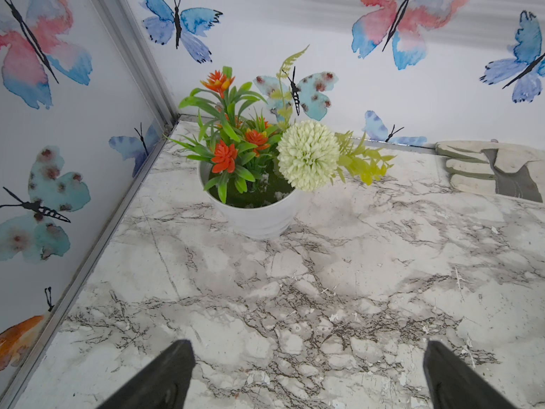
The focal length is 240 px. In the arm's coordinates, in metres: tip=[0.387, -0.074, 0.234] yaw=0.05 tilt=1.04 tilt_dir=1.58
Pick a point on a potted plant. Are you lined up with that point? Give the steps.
Potted plant: at (264, 162)
Spot straight below the gripper: (292, 368)
Error right in the image ≈ -0.038 m
Error up in the image ≈ 0.178 m
Image right, in the arm's axes = (cos(yaw), sin(yaw)) = (cos(0.05), sin(0.05)) = (0.999, 0.050)
Image up, in the arm's axes = (-sin(yaw), cos(yaw)) = (-0.050, 0.999)
Move = error right * image right + error up * image up = -0.038 * (0.999, 0.050) + 0.178 * (-0.050, 0.999) = (-0.047, 0.176) m
Goal = tip + move = (0.387, -0.074) + (-0.047, 0.176) = (0.340, 0.102) m
Distance to move = sqrt((-0.047)^2 + 0.176^2) = 0.182 m
Lined up (within 0.02 m)? 0.182 >= 0.02, so no
